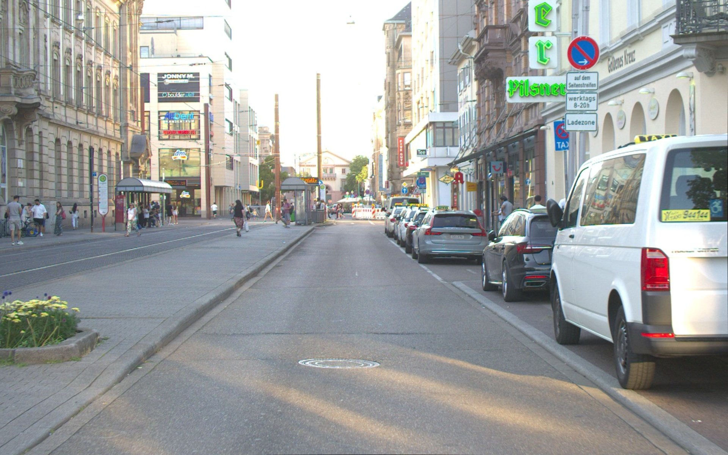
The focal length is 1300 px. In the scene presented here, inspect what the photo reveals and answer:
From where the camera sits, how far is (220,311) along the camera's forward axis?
1738cm

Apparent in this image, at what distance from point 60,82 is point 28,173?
12.5 m

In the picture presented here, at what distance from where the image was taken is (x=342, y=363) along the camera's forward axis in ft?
39.5

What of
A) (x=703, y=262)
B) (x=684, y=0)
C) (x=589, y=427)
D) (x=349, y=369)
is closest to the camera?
(x=589, y=427)

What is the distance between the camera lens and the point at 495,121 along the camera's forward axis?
6613 cm

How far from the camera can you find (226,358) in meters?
12.3

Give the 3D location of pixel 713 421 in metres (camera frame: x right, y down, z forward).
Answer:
(2.34, 1.31, 8.63)

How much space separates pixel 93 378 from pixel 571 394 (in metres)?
3.97

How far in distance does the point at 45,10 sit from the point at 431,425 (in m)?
63.0

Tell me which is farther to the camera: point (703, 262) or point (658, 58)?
point (658, 58)

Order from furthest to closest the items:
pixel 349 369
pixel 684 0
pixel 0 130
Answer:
pixel 0 130, pixel 684 0, pixel 349 369

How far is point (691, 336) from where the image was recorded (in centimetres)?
909

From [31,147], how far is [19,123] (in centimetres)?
150

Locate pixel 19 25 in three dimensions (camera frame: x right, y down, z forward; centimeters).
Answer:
(-1673, -956, 6348)

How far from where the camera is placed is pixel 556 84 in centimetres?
4010

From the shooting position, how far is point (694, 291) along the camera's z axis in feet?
30.6

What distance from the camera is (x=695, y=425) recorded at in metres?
8.46

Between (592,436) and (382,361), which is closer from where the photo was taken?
(592,436)

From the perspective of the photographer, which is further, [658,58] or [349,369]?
[658,58]

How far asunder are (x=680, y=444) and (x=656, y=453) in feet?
1.44

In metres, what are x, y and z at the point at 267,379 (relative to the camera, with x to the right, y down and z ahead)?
(-0.79, 1.30, 10.89)

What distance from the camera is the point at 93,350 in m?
12.3

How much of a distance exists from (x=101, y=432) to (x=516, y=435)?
2676mm
